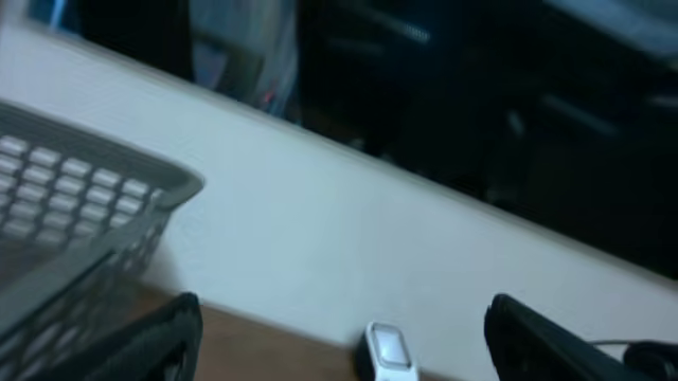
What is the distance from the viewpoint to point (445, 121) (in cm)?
64.1

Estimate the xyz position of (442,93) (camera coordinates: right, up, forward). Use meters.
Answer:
(0.184, 0.179, 0.630)

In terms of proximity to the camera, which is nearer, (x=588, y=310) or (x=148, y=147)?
(x=148, y=147)

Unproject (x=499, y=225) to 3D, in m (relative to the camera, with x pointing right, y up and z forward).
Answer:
(0.318, -0.070, 0.692)

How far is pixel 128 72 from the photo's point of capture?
1.862ft

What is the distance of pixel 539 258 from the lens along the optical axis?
71.5 centimetres

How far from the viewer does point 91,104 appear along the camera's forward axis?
569 mm

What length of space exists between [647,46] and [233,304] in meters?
0.92

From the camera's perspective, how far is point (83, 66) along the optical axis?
55.8 cm

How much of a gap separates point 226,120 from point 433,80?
1.240 feet

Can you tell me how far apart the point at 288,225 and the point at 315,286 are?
0.13 metres

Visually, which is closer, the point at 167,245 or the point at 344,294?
the point at 167,245

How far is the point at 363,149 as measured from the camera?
0.64 metres

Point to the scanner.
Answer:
(387, 349)

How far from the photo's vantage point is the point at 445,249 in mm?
690

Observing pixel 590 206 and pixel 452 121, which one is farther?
pixel 590 206

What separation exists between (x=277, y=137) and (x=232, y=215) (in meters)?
0.17

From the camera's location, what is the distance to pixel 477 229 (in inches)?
27.11
